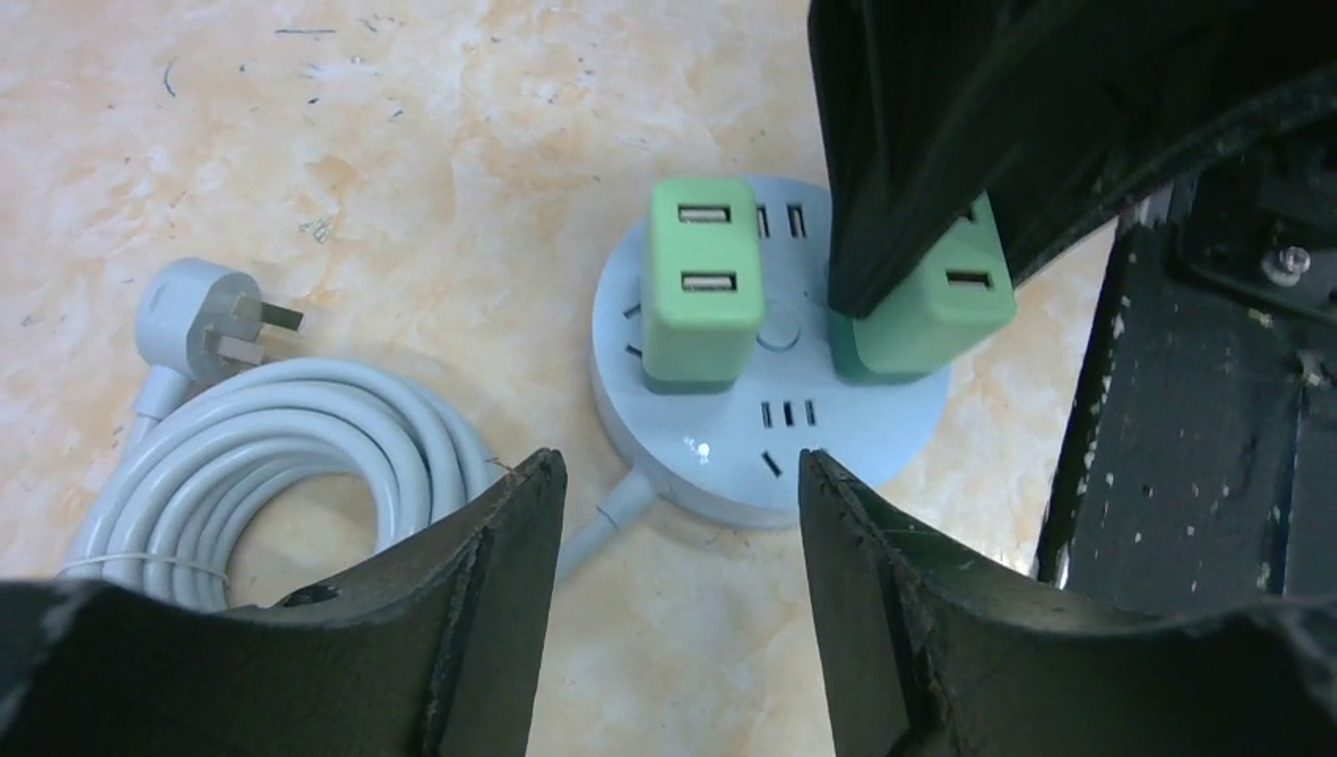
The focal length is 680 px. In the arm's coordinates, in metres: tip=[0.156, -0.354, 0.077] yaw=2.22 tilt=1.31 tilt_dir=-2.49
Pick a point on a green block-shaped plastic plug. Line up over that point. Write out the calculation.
Green block-shaped plastic plug: pixel (949, 306)
Going straight down, the gripper lands at: (678, 531)
Error right in the picture ~ 0.061 m
Error up in the picture ~ 0.034 m
Picture right, in the arm's axes = (cos(yaw), sin(yaw)) = (cos(2.22), sin(2.22)) = (-0.605, 0.797)
Picture up, in the arm's axes = (-sin(yaw), cos(yaw)) = (-0.797, -0.605)
Move = error right * picture right + error up * picture up = 0.061 * (-0.605, 0.797) + 0.034 * (-0.797, -0.605) = (-0.064, 0.028) m
Target = tip + move = (0.156, -0.354) + (-0.064, 0.028) = (0.092, -0.326) m
Length of the move = sqrt((-0.064)**2 + 0.028**2) = 0.070 m
Lined up to begin with (within 0.02 m)? 0.070 >= 0.02, so no
